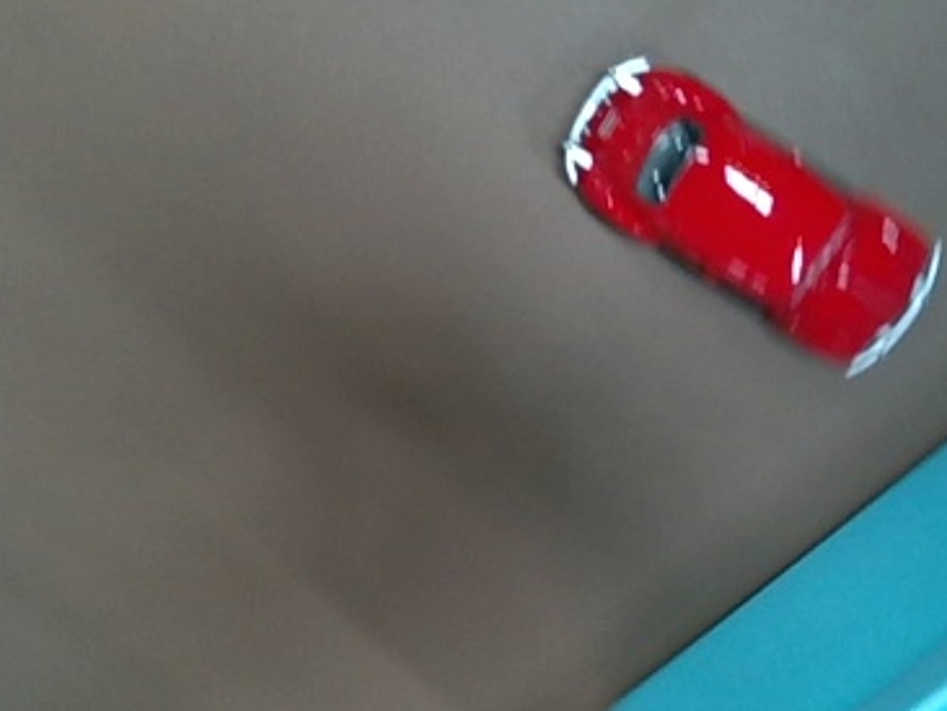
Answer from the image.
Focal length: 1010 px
Please work out how wide the red beetle toy is.
A. 1.1 cm
B. 4.2 cm
C. 8.1 cm
D. 2.2 cm
B
Give me the longest visible dimension of the red beetle toy.
A. 8.1 cm
B. 11.4 cm
B
Need depth of the red beetle toy from the camera.
A. 27.2 cm
B. 57.9 cm
A
